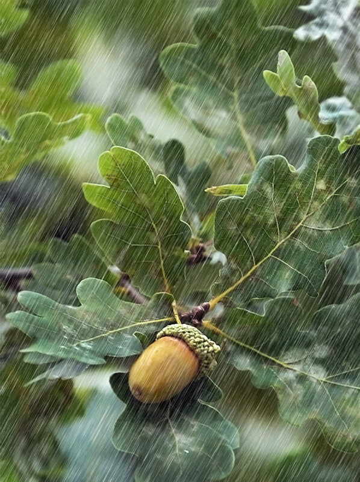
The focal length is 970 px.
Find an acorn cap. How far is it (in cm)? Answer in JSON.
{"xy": [194, 344], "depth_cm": 29.2}
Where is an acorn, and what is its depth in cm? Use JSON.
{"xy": [172, 363], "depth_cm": 28.4}
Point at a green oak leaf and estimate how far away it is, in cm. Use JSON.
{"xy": [88, 323], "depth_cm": 28.8}
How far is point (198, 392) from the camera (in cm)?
29.4
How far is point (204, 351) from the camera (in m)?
0.293
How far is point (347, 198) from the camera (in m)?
0.291
